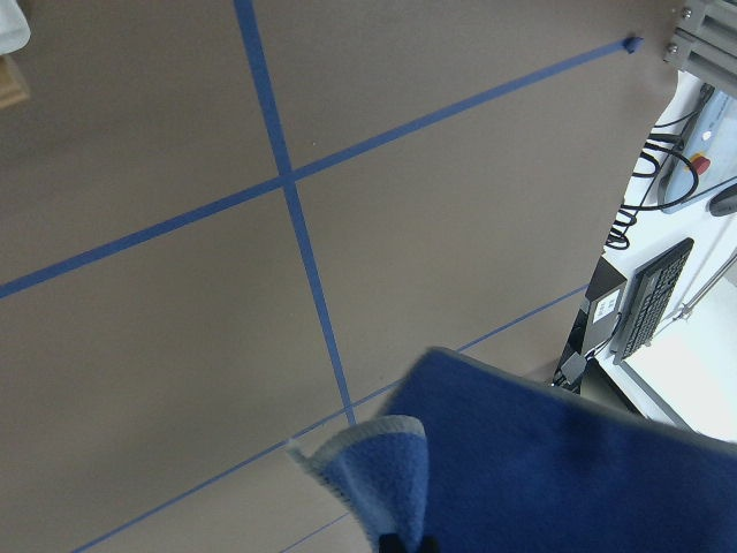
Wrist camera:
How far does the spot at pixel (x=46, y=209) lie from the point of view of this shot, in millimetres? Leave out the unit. 322
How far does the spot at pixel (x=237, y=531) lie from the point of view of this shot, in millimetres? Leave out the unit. 812
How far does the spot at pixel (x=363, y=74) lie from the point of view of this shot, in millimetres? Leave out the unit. 362
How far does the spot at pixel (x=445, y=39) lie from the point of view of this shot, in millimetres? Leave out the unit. 374
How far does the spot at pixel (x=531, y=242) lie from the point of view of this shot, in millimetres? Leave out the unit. 629
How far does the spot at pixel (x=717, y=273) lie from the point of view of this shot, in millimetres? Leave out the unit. 1401
